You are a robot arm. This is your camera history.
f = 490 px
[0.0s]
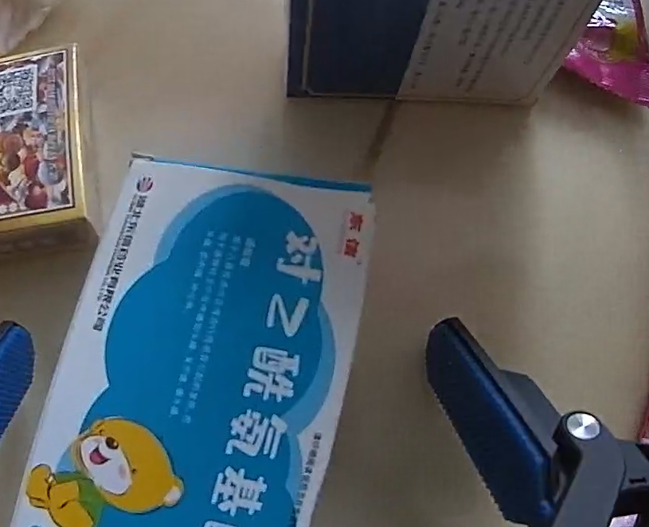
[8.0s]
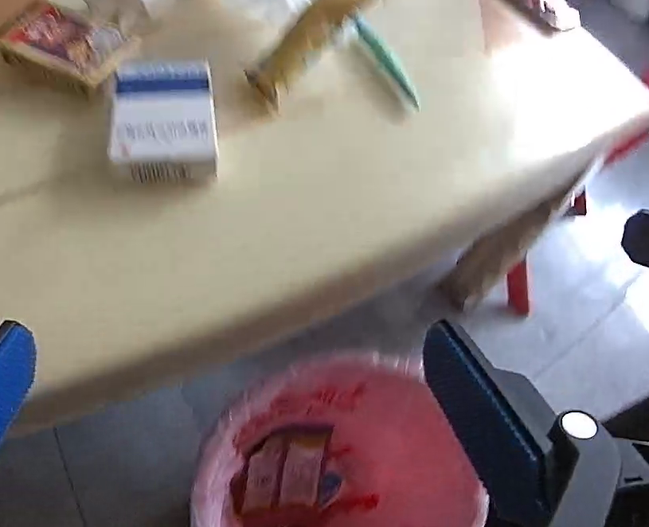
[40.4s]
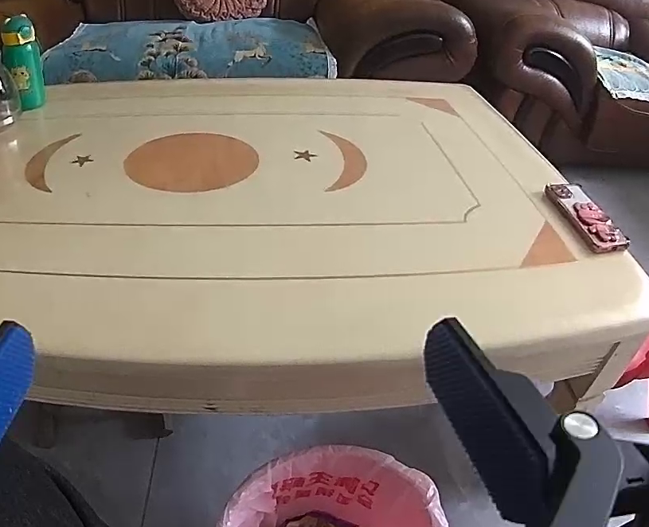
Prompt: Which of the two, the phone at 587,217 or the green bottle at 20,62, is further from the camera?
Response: I'd go with the green bottle.

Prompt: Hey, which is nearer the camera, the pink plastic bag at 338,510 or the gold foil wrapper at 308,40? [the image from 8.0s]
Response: That would be the gold foil wrapper.

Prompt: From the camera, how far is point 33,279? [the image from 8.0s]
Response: I'd estimate 8.5 inches.

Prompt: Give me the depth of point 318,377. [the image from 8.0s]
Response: 17.0 inches, roughly.

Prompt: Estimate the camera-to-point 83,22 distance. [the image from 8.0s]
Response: About 11.2 inches from the camera.

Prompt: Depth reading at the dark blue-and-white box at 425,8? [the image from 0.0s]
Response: 4.2 inches, roughly.

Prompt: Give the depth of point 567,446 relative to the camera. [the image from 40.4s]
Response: That's 3.2 inches.

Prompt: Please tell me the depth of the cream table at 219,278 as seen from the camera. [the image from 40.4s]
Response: About 20.9 inches from the camera.

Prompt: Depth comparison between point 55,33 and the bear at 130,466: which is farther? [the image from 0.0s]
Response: Point 55,33 is the more distant one.

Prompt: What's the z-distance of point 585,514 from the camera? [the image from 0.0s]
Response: Looks like 2.4 inches.

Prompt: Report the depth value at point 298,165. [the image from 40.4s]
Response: About 29.0 inches.

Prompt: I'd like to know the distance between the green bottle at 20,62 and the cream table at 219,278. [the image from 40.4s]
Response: Just about 26.4 inches.

